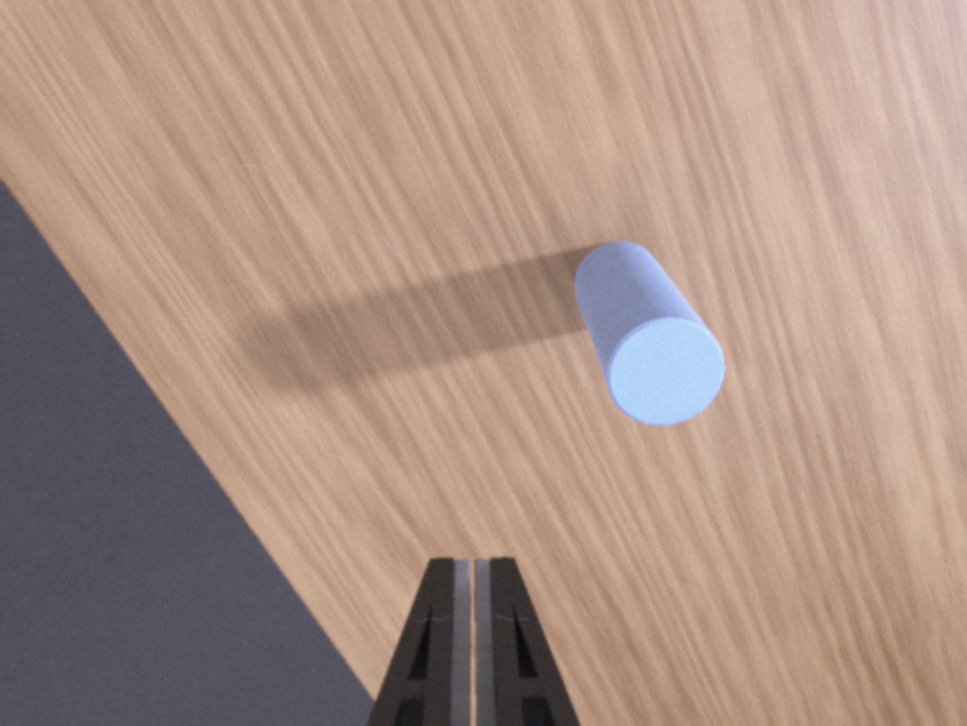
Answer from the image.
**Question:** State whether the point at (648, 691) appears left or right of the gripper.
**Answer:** Right

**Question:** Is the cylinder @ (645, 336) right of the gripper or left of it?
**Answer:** Right

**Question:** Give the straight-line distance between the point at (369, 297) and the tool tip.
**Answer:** 186 millimetres

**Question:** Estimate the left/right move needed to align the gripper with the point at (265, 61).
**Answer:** Left 69 millimetres

